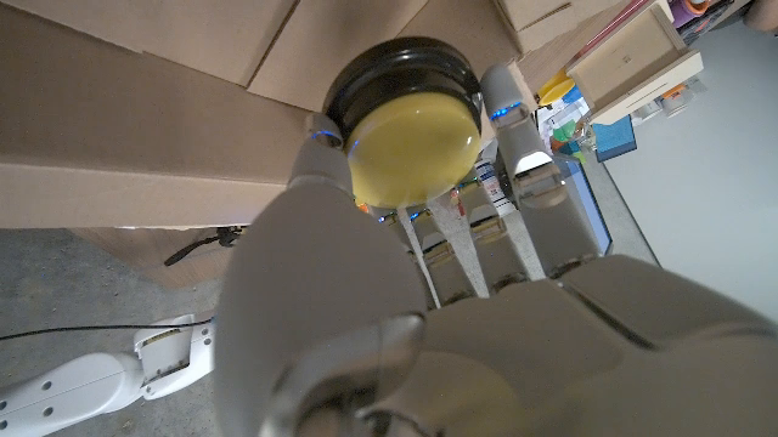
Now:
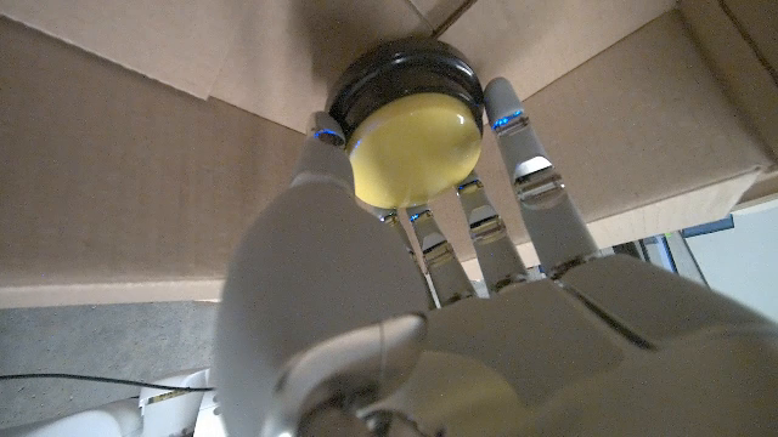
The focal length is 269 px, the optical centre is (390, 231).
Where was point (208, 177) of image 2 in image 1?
[155, 108]
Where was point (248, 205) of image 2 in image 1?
[190, 129]
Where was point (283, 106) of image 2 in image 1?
[204, 55]
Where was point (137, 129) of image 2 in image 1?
[95, 73]
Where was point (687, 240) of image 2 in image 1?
[606, 166]
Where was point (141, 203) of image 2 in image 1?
[110, 122]
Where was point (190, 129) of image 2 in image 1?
[133, 74]
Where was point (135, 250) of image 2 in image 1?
[114, 151]
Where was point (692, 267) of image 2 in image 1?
[613, 189]
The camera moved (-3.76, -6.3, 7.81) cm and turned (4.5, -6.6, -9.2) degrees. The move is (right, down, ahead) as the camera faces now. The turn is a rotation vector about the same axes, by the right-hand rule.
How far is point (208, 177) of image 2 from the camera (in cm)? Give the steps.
In image 1: (155, 108)
Lens distortion: small, but non-square pixels can throw off triangulation
Depth by eye ≈ 13.6 cm
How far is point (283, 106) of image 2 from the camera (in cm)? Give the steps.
In image 1: (204, 55)
Lens distortion: small, but non-square pixels can throw off triangulation
Depth by eye ≈ 16.5 cm
